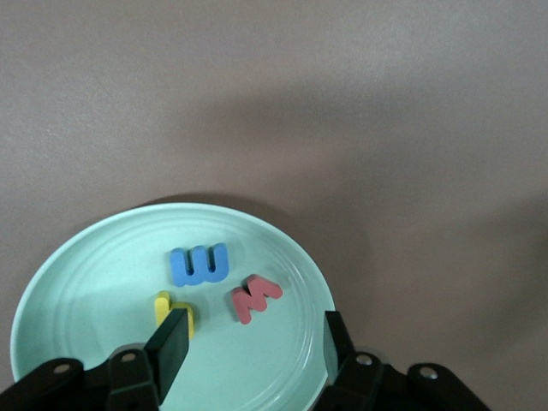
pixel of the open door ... open door not visible
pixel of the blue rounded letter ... (199, 265)
